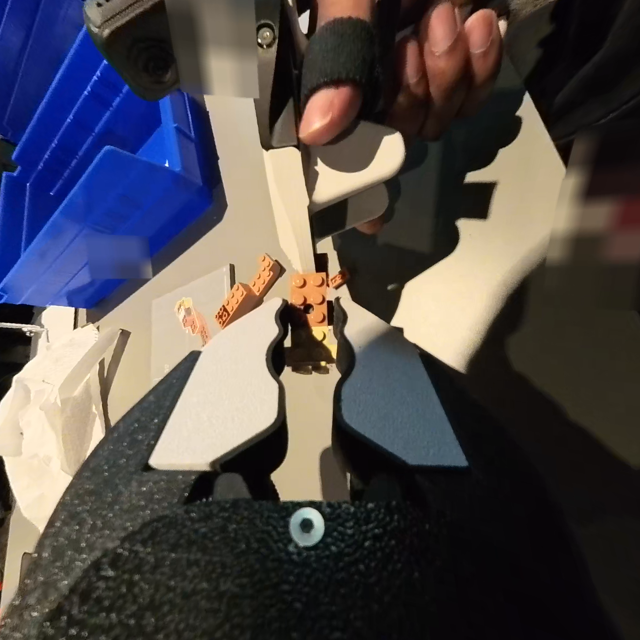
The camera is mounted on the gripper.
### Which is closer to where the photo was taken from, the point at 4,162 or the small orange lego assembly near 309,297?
The small orange lego assembly near 309,297.

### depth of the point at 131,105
37.1cm.

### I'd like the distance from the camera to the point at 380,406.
7.5cm.

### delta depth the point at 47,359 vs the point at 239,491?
32.3cm.

